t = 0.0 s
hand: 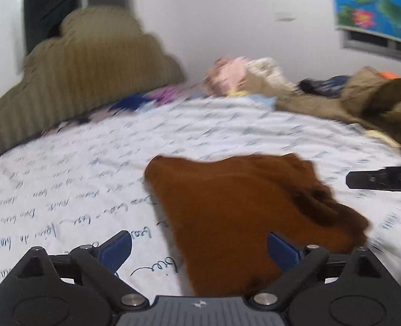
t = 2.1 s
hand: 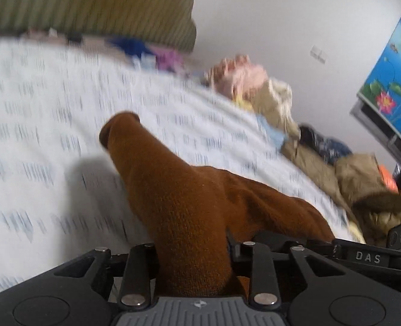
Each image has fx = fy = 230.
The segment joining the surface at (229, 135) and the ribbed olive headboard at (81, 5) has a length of 45 in.
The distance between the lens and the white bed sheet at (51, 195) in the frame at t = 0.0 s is 14 in.
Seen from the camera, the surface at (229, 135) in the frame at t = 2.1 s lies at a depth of 21 in.
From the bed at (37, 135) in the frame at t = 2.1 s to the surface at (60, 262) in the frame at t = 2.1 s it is 7 in.
